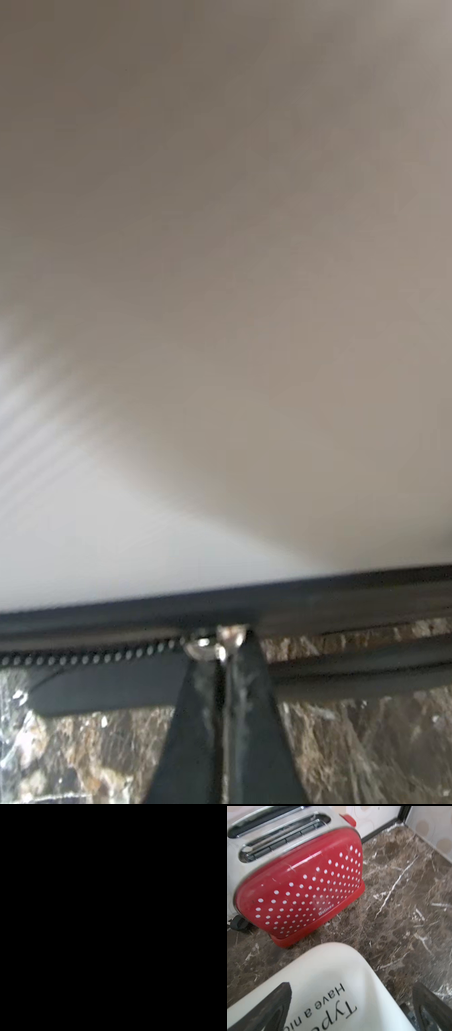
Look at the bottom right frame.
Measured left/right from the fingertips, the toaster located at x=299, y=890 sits 8.7 cm to the left.
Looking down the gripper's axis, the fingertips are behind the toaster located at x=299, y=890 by 14.6 cm.
